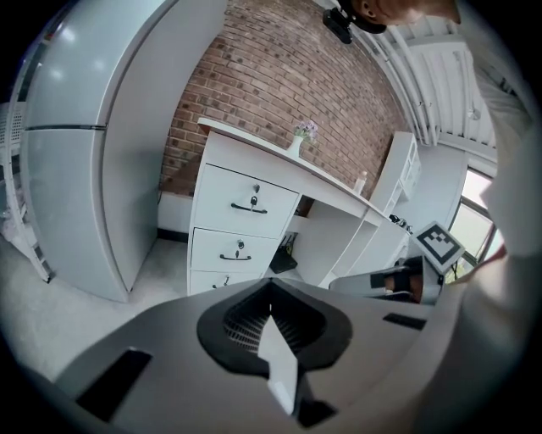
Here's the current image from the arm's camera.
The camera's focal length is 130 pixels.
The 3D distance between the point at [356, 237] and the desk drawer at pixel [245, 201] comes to 969 millimeters.
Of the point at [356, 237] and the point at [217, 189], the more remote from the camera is the point at [356, 237].
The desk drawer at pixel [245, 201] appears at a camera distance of 362 millimeters.
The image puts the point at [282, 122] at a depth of 754 millimeters.
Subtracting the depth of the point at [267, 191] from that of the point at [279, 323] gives -283 millimeters.
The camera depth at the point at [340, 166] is 1077 millimeters.
